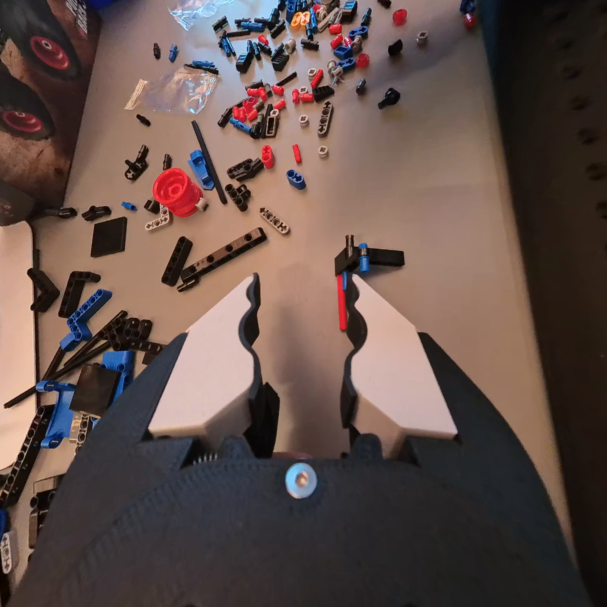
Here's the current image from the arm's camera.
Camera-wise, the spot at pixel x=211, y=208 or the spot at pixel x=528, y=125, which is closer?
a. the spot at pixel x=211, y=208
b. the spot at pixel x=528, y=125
b
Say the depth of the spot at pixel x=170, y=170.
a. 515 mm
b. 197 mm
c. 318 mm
b
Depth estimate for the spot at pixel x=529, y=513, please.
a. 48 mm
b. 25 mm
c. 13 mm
a
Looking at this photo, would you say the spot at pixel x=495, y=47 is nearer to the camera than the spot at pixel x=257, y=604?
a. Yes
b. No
b
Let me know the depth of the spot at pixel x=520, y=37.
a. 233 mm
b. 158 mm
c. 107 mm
b
